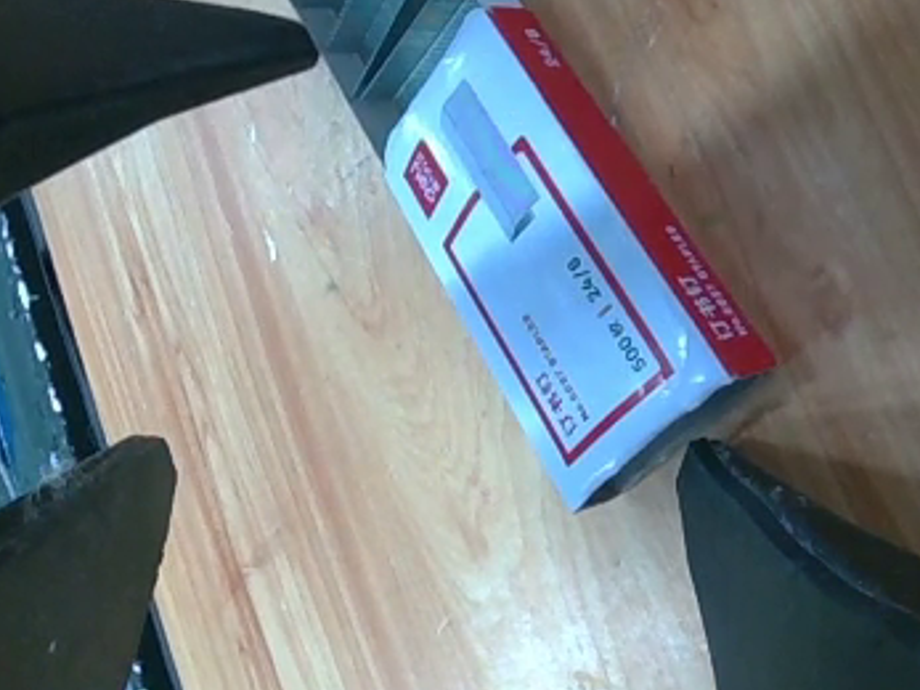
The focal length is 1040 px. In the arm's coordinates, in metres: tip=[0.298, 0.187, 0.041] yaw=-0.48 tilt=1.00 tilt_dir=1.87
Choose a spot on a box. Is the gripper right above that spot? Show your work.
Box: at (616, 338)
Where the gripper would land: (524, 436)
Gap right in the picture ≈ 0.019 m
Gap up in the picture ≈ 0.019 m
Picture right, in the arm's axes = (cos(yaw), sin(yaw)) = (cos(-0.48), sin(-0.48)) = (0.887, -0.462)
Picture up, in the arm's axes = (-sin(yaw), cos(yaw)) = (0.462, 0.887)
Move = gap right × picture right + gap up × picture up = 0.019 × (0.887, -0.462) + 0.019 × (0.462, 0.887) = (0.026, 0.008) m
Goal = tip + move = (0.298, 0.187) + (0.026, 0.008) = (0.324, 0.195) m
Distance to move = √(0.026² + 0.008²) = 0.027 m
Lined up (within 0.02 m)? 0.027 ≥ 0.02, so no
